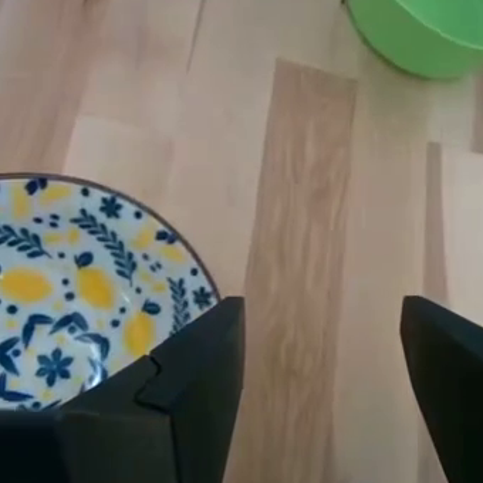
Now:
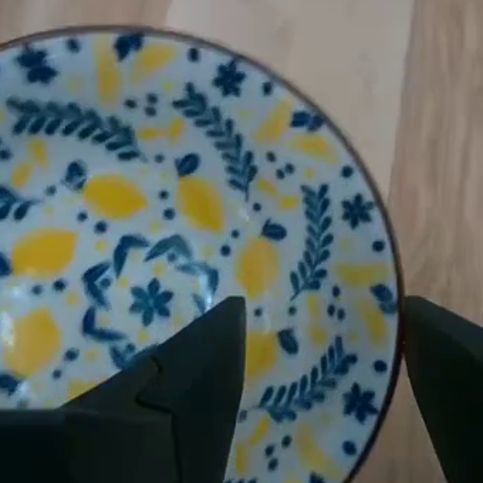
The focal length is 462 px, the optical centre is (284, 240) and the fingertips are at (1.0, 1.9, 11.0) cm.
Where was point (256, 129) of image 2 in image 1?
[132, 239]
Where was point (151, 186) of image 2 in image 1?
[55, 276]
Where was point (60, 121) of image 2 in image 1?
out of view
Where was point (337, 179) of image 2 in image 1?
[189, 276]
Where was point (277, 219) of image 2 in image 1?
[153, 299]
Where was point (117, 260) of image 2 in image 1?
[25, 335]
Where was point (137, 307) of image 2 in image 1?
[42, 371]
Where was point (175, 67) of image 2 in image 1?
[71, 199]
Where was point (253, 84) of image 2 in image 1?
[128, 211]
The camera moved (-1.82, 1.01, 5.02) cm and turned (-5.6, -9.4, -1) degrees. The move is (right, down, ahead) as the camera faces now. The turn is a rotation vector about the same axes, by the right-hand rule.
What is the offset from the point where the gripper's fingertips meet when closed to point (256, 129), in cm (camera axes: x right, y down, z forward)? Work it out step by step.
Match in image 1: (132, 239)
Lens distortion: small
Corrected for the turn = (132, 239) rotated by (5.6, 9.4, 1) degrees = (212, 193)
Parallax in y = 193 − 129 = 64 px
Pixels from centre = 193 − 240 = -47 px
Depth = (focal length × move down − pixels from centre × move ahead) ÷ parallax = (462 × 1.01 − (-47) × 5.02) ÷ 64 = (466.62 − (-235.94)) ÷ 64 = 702.56 ÷ 64 = 11.0 cm
Right of the camera = (x − centre x) × depth ÷ focal length = (256 − 284) × 11.0 ÷ 462 = -0.7 cm
Down from the camera = (y − centre y) × depth ÷ focal length = (129 − 240) × 11.0 ÷ 462 = -2.6 cm
Offset = (right, down, depth) − fingertips = (-0.7, -2.6, 11.0) − (1.0, 1.9, 11.0) = (-1.7, -4.5, 0.0) cm
Between the fingers? no
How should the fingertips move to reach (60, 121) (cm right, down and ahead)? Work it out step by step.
Match in image 1: out of view, so can't triangulate
Estimated depth ≈ 10.7 cm
Right of the camera = (x − centre x) × depth ÷ focal length = (60 − 284) × 10.7 ÷ 462 = -5.2 cm
Down from the camera = (y − centre y) × depth ÷ focal length = (121 − 240) × 10.7 ÷ 462 = -2.8 cm
Offset = (right, down, depth) − fingertips = (-5.2, -2.8, 10.7) − (1.0, 1.9, 11.0) = (-6.2, -4.7, -0.3) cm
Between the fingers? no
